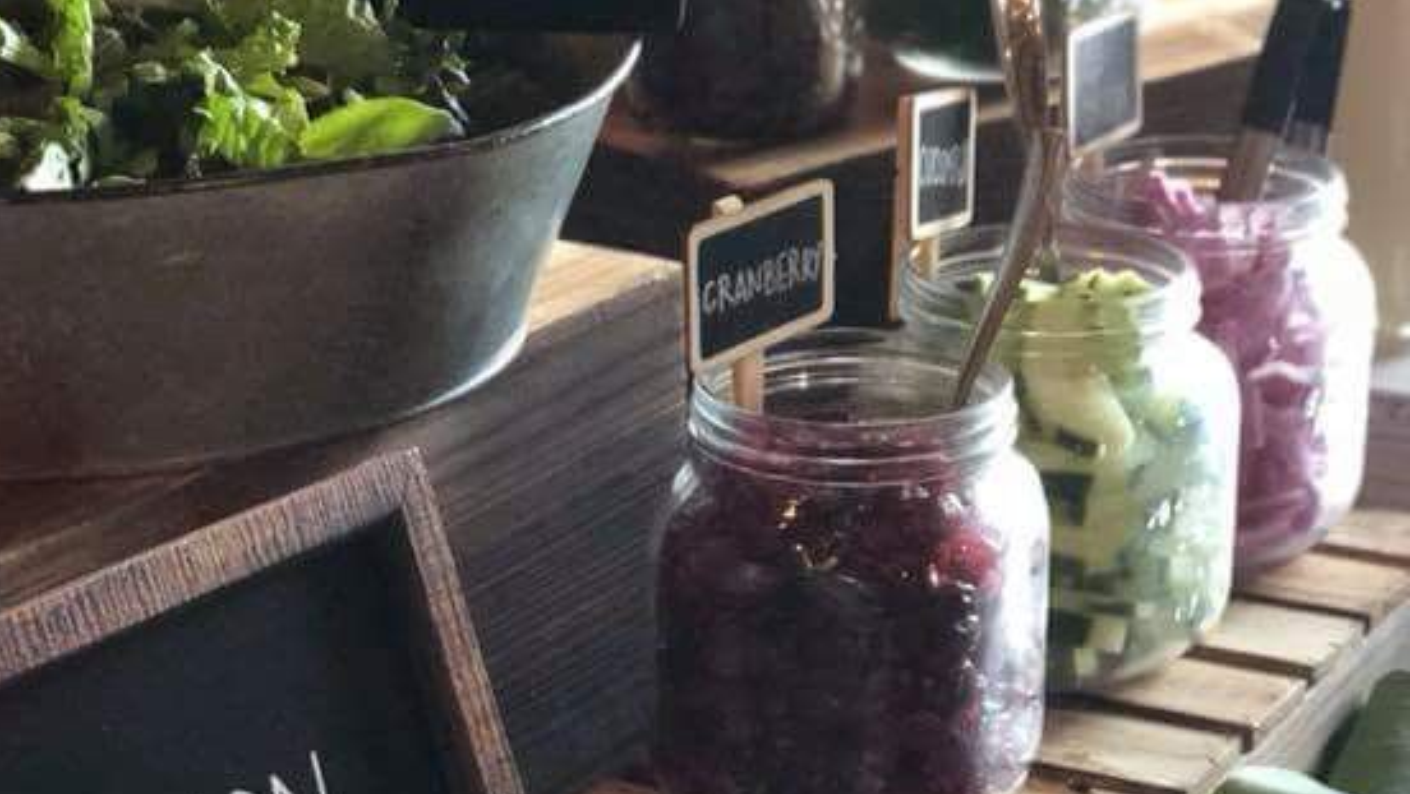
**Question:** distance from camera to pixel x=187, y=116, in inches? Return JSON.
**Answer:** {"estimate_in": 44.7}

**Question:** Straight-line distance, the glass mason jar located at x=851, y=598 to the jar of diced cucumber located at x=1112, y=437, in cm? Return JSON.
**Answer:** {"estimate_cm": 13.7}

